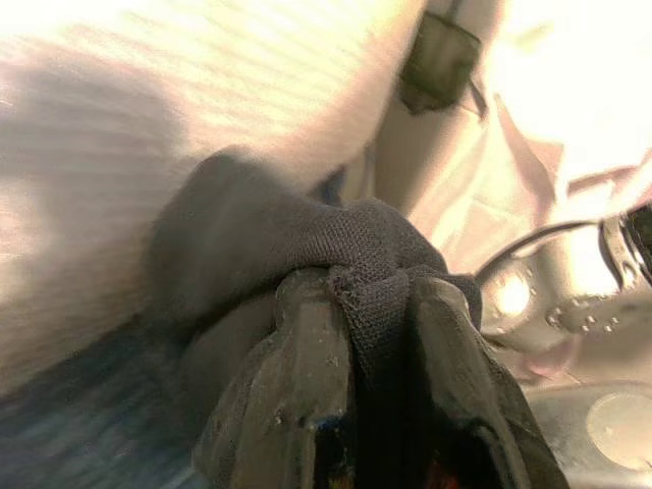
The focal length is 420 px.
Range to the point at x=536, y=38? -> Close to 13.5 in.
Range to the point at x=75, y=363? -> Close to 7.6 in.
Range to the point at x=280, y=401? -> Close to 2.3 in.
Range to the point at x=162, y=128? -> Close to 6.0 in.
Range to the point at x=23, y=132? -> Close to 4.7 in.
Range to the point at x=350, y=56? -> Close to 9.1 in.
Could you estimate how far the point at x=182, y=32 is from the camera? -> That's 5.5 in.
